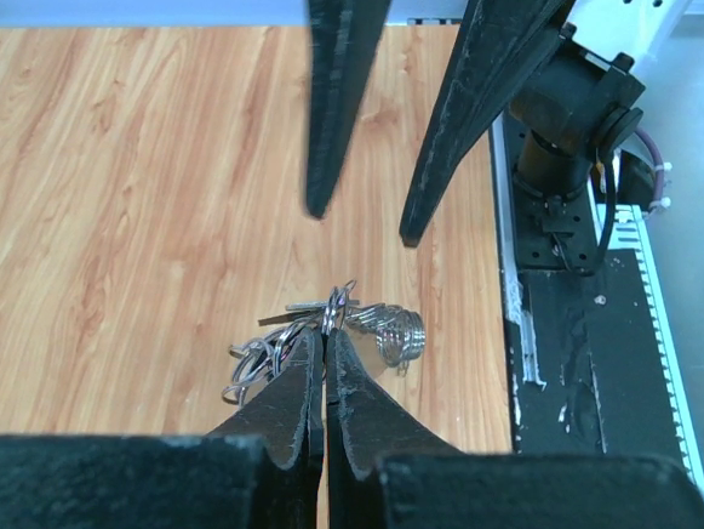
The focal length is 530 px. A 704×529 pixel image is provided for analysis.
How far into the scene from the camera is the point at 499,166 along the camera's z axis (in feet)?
1.740

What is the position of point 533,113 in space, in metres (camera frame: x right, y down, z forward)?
(0.141, -0.118, 0.418)

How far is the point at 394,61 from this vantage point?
2.020 ft

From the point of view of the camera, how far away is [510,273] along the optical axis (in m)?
0.470

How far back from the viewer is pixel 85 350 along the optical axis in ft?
1.458

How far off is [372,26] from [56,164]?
0.536 m

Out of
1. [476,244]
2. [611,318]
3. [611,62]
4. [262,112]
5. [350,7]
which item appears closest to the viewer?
[350,7]

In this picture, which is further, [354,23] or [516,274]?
[516,274]

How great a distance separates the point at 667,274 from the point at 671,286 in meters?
0.012

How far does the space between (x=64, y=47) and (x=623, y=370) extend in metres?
0.721

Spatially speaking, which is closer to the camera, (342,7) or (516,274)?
(342,7)

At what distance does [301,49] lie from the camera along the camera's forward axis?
0.634 meters

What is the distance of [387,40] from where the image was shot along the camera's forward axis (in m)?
0.634

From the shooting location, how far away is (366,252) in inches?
19.13

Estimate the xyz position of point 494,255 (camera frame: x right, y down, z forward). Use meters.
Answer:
(0.129, -0.008, 0.482)

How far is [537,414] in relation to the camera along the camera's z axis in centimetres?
40.7

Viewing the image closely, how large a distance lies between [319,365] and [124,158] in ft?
1.708

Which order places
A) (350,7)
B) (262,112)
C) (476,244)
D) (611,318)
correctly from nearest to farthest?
(350,7) < (611,318) < (476,244) < (262,112)

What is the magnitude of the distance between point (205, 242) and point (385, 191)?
182 mm

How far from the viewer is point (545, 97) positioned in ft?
1.324

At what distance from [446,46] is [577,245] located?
29.7 cm

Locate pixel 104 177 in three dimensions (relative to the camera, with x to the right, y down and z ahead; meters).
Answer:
(-0.261, -0.091, 0.542)

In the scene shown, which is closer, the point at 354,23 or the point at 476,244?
the point at 354,23
